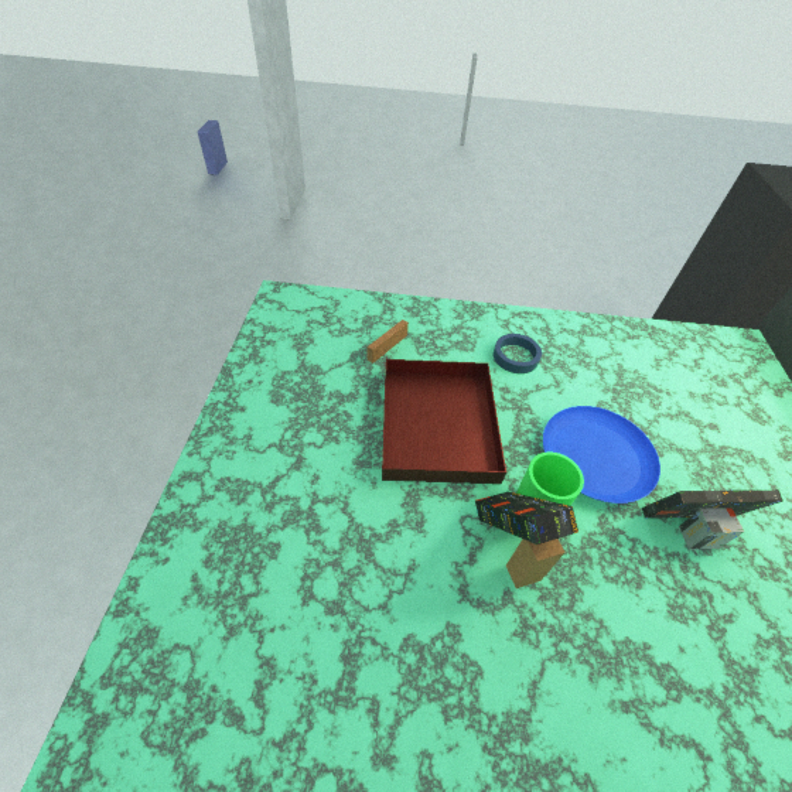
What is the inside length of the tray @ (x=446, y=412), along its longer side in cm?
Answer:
25 cm
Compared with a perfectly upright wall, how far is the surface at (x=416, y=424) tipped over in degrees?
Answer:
90 degrees
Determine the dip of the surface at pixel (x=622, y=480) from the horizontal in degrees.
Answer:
0 degrees
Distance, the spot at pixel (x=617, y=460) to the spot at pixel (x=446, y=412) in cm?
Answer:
32 cm
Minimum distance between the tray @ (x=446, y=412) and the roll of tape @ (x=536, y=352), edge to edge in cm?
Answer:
5 cm
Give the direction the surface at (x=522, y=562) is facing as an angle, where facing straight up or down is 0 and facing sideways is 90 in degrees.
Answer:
90 degrees
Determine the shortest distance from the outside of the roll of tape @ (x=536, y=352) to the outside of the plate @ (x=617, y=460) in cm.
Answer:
12 cm
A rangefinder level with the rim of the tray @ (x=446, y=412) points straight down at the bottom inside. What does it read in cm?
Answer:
4 cm
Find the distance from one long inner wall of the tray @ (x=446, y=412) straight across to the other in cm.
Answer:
20 cm
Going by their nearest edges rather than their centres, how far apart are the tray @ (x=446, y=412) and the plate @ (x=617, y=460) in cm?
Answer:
8 cm
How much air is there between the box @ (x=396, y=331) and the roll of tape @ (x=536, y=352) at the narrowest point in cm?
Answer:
19 cm
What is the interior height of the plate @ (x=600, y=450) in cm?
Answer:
2 cm
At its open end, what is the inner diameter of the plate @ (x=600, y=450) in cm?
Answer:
20 cm
